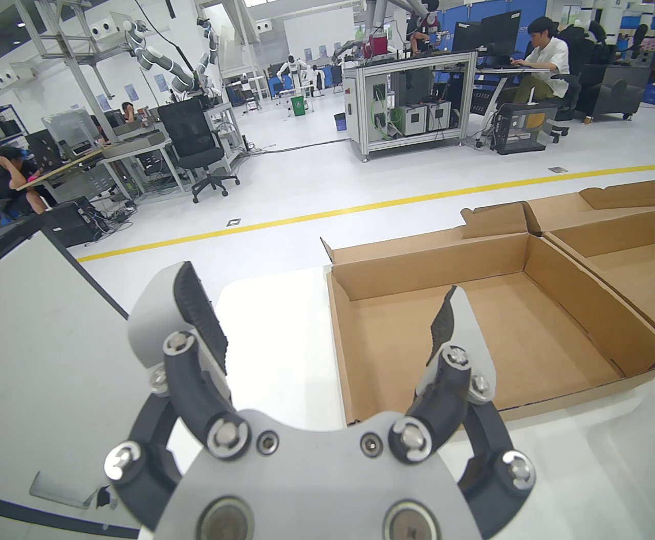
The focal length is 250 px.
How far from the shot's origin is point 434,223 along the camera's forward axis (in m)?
1.763

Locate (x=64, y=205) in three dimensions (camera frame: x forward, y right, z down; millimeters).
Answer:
(2402, -2700, -724)

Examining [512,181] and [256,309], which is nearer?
[256,309]

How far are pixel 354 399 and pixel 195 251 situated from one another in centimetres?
209.4

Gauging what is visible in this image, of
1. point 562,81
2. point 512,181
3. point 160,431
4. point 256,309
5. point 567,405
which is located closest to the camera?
point 160,431

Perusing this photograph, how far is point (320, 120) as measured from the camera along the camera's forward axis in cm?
470.1

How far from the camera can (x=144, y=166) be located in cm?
349.9

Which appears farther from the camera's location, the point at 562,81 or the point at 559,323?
the point at 562,81

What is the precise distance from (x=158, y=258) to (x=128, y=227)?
113.2cm

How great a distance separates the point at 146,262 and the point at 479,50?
375.2cm

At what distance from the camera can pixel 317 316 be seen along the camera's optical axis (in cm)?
40.5

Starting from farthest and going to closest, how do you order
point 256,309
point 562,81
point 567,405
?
point 562,81
point 256,309
point 567,405

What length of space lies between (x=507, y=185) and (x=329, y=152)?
2212mm

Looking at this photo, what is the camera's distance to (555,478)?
0.636ft

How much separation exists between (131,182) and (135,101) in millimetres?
1443

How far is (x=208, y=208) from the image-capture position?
2.639 metres

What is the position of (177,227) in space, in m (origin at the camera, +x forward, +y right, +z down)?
(2.443, -1.442, -0.472)

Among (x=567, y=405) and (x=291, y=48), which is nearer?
(x=567, y=405)

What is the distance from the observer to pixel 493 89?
2553 mm

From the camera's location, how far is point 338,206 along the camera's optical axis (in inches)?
86.02

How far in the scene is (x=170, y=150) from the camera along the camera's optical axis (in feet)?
9.784

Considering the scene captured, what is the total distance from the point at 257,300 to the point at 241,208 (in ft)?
7.442

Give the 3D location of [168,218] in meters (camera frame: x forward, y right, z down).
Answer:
(2.648, -1.664, -0.609)
